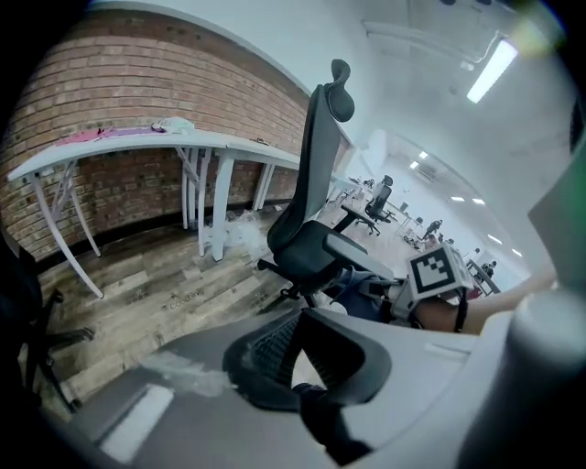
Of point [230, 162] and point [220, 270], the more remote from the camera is point [220, 270].
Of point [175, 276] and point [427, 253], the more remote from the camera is point [175, 276].
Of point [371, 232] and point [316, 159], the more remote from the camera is point [371, 232].
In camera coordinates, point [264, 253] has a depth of 1.111 m.
